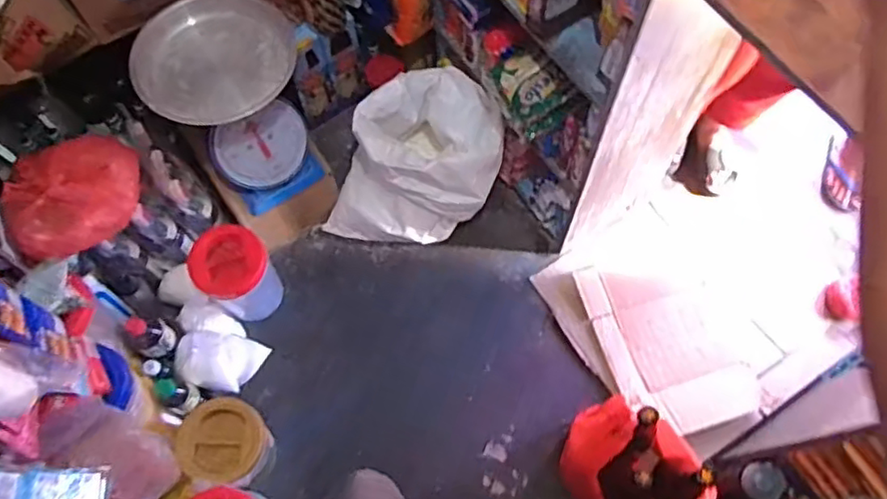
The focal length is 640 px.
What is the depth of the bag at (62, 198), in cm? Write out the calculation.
Endpoints: (0, 198), (139, 198)
True size ≈ 28.3 cm
Size in the image = 139 − 0 = 139 px
Depth = focal length × true size ÷ size in the image = 640 × 28.3 ÷ 139 = 130.3 cm
